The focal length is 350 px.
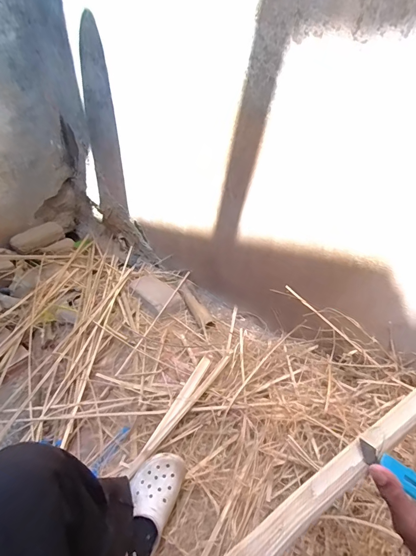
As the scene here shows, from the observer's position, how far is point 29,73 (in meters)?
1.286

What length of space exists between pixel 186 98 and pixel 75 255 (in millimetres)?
779

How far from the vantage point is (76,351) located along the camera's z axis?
1119 millimetres

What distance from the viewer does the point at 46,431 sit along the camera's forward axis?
919 mm

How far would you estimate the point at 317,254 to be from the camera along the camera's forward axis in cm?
91.5

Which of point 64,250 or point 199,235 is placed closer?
point 199,235

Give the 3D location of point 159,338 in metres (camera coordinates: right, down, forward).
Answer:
(-0.162, 0.203, 1.181)

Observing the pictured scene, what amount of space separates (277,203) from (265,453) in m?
0.617

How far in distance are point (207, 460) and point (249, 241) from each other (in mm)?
599

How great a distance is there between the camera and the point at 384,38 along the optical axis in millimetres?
583

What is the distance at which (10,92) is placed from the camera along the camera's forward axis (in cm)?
128.8

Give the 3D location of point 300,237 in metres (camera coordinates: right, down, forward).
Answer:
(0.244, -0.107, 0.931)

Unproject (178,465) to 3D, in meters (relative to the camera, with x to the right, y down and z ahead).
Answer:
(-0.066, 0.414, 0.778)

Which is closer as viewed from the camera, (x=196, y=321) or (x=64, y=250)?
(x=196, y=321)

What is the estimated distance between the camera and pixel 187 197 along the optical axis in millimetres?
1545

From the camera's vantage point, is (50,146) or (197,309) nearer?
(197,309)

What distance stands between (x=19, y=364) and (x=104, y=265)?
0.509m

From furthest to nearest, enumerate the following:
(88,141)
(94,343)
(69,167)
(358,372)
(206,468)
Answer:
(69,167) → (88,141) → (94,343) → (358,372) → (206,468)

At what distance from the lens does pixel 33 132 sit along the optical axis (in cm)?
133.7

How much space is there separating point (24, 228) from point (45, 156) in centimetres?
33.6

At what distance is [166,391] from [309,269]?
525mm

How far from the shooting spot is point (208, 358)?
97.9cm

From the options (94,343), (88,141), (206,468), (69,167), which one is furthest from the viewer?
(69,167)
